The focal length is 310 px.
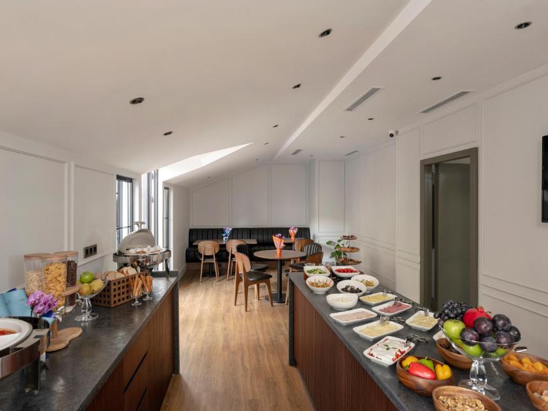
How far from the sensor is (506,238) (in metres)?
3.23

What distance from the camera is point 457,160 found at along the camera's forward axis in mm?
4533

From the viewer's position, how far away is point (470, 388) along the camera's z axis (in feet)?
4.31

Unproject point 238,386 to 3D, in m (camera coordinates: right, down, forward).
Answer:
(-0.34, 1.72, 2.97)

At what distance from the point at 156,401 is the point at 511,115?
4.08 metres

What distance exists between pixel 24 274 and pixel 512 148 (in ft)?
14.1

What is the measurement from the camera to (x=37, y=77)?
1.44m

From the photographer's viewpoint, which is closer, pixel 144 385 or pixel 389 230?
pixel 144 385

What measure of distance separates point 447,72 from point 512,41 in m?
0.55

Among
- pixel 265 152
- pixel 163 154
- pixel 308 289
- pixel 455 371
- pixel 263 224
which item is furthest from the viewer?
pixel 263 224

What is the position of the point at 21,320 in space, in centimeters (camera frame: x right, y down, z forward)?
(-98, 45, 116)

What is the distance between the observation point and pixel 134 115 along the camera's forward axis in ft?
7.78

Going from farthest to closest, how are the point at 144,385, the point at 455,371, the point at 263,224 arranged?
1. the point at 263,224
2. the point at 144,385
3. the point at 455,371

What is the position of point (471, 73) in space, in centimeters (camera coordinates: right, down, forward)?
(175, -117, 290)

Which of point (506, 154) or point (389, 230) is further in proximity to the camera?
point (389, 230)

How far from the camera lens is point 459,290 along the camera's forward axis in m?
4.72

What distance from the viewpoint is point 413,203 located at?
480 centimetres

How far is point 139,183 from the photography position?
4.65 m

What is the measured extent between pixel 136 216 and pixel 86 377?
3.72 meters

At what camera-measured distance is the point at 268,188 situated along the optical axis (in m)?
9.21

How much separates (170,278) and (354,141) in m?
4.33

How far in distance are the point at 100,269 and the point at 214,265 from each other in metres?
4.03
